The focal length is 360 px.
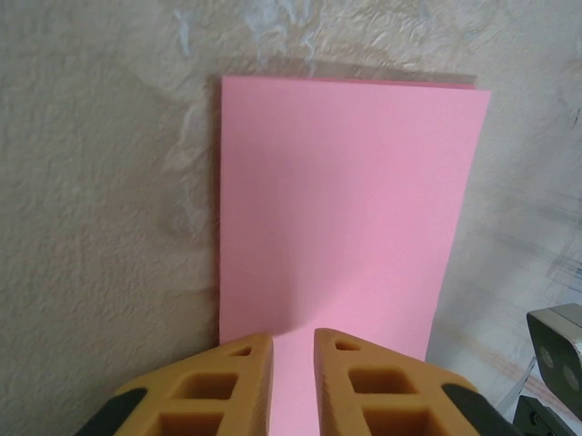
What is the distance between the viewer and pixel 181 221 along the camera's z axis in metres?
0.067

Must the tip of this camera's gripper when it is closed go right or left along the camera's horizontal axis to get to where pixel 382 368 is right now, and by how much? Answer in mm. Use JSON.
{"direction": "right", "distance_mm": 18}

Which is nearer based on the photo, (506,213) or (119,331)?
(119,331)

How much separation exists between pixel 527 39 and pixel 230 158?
13.2 centimetres

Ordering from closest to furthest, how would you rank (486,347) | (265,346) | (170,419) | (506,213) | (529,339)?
(170,419)
(265,346)
(506,213)
(486,347)
(529,339)

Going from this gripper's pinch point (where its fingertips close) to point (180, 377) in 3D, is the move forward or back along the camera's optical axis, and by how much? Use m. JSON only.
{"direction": "back", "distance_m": 0.026}

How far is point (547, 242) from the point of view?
298mm

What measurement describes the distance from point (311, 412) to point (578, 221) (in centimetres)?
38.0

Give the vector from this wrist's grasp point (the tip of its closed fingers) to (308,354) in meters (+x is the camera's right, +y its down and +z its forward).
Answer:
(0.006, 0.010, 0.018)

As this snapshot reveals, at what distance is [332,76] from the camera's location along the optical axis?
0.077 m

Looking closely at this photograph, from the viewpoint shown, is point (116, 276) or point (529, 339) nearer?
point (116, 276)

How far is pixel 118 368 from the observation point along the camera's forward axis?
7.0cm

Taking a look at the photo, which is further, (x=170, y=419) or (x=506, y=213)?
(x=506, y=213)

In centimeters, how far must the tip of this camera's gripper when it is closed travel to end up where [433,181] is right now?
7.2

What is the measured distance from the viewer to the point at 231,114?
0.064 m

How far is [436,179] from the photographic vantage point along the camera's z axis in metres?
0.121

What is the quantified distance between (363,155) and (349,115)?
0.013 metres

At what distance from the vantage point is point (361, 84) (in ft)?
0.266

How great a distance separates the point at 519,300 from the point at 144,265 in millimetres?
346

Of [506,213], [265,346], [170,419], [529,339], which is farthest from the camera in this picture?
[529,339]

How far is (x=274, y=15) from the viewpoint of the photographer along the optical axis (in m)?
0.063

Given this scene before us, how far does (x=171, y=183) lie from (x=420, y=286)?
12.0cm

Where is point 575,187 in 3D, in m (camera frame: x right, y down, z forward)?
(0.235, -0.023, 0.287)

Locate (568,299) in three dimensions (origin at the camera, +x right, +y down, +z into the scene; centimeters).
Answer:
(45.2, 13.4, 56.3)

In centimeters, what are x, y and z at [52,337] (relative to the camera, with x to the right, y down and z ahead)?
(-4.0, 2.1, 5.9)

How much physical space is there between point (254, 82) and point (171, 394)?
0.191 feet

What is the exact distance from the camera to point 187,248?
0.229 ft
